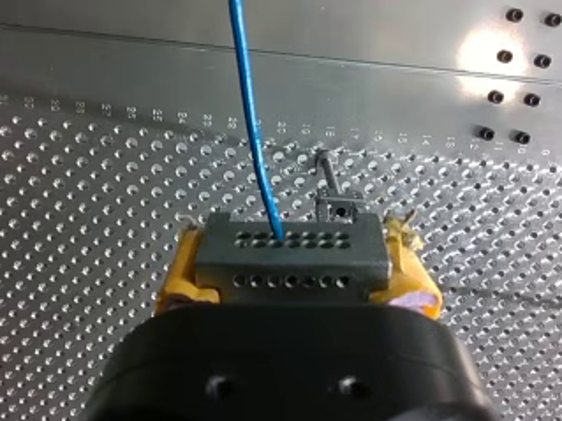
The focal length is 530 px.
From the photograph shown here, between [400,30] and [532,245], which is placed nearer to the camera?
[400,30]

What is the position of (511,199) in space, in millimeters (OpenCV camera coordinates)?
(198, -9, 450)

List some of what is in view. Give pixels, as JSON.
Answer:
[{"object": "cable", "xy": [249, 106]}, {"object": "grey connector", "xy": [288, 254]}]

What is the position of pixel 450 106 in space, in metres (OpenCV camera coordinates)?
(0.135, -0.083, 0.420)

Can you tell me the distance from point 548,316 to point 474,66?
25.0 centimetres

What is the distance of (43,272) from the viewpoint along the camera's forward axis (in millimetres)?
468

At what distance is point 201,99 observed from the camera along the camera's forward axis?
1.374 ft

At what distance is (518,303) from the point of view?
48.8 centimetres

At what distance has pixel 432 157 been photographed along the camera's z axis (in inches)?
17.17

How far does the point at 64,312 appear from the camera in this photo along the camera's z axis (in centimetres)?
48.1

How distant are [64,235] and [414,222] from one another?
11.88 inches

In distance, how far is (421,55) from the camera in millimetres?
405

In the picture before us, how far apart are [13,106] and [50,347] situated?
0.725 ft

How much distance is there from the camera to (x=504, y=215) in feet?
1.490

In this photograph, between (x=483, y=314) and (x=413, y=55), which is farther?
(x=483, y=314)

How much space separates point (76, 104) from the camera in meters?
0.420

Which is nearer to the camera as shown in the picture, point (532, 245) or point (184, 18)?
point (184, 18)

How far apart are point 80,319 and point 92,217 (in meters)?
0.102
